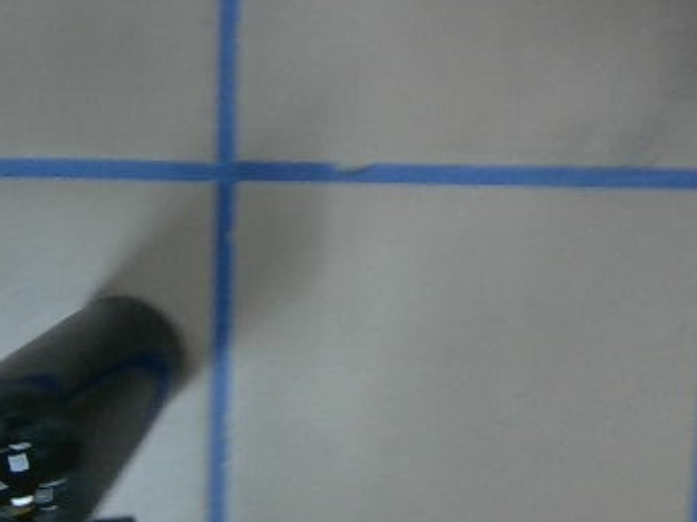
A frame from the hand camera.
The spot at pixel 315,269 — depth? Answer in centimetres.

About 47.2 cm

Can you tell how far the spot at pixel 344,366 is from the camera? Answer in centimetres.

About 48.1 cm

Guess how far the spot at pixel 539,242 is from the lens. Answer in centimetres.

About 46.3 cm

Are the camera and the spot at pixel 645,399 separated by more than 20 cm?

Yes

